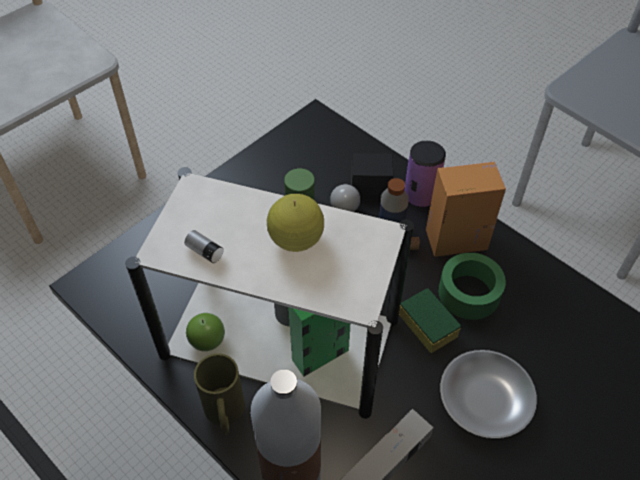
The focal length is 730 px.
Seen from the camera, the bowl at <488, 394> lies at a depth of 1.18 m.
The real-world distance between the sponge at <429, 320> and the can at <423, 171> is approximately 0.28 m.
From where the picture was taken, the box at <464, 208> is about 1.24 m away.
In this image, the depth of the sponge at <429, 320> is roughly 1.22 m.
Of the spot at pixel <471, 106> and the can at <423, 171>, the shallower in depth is the can at <423, 171>.
